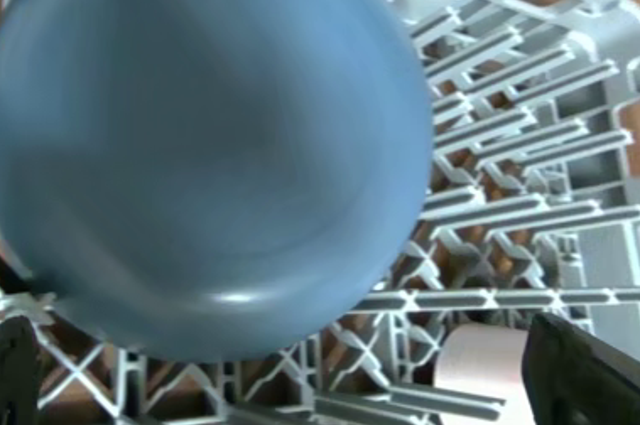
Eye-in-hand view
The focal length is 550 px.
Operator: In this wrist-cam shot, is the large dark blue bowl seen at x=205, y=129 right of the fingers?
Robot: no
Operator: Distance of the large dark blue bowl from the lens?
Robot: 0.199 m
